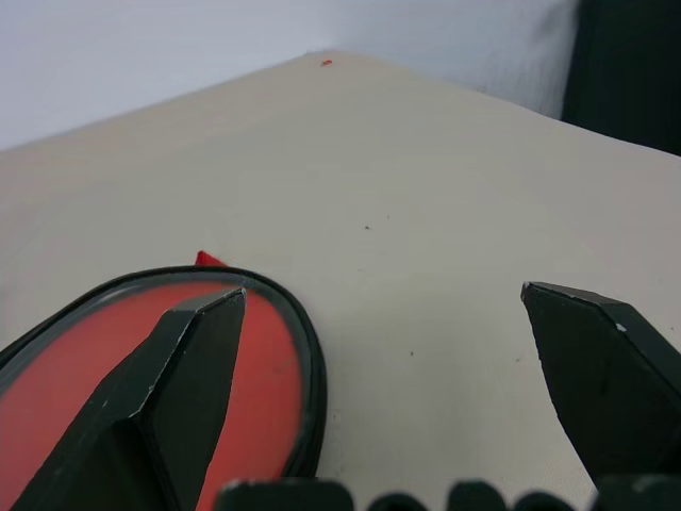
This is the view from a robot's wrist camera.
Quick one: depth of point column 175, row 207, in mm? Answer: roughly 349 mm
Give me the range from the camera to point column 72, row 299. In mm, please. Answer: roughly 274 mm
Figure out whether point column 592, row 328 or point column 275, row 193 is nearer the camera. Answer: point column 592, row 328
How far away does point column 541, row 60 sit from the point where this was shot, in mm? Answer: roughly 865 mm
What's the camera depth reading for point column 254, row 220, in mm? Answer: roughly 315 mm
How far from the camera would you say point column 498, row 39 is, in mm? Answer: roughly 792 mm
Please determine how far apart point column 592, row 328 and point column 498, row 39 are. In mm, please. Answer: roughly 873 mm
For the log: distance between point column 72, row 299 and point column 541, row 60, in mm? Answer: roughly 949 mm
